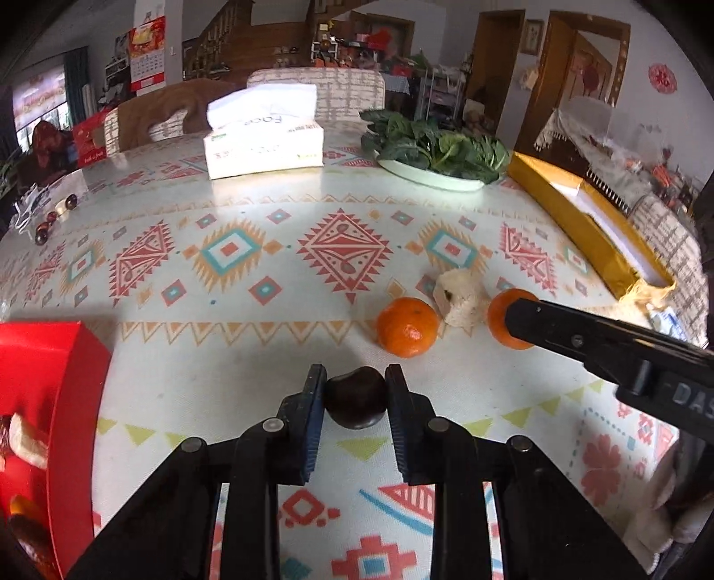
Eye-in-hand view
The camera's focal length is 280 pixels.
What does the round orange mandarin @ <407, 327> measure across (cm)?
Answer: around 3.2 centimeters
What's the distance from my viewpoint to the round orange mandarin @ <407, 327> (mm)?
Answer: around 134 millimeters
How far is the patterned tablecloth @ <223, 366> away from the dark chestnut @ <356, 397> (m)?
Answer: around 0.077 meters
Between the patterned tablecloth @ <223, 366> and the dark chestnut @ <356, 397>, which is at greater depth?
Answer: the patterned tablecloth
